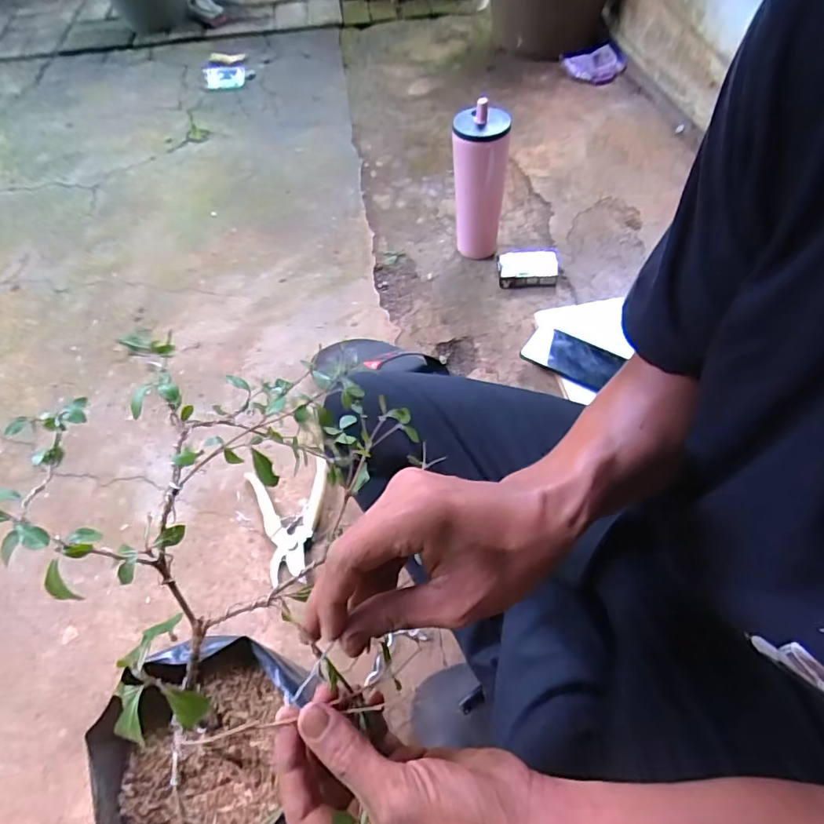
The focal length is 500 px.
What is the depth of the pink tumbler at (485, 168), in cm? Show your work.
Edge pixels: (481, 96), (481, 259)
True span ≈ 26.4 cm
Span in the image = 259 - 96 = 163 px
Distance = focal length * true span / span in the image = 500 * 26.4 / 163 = 81.0 cm
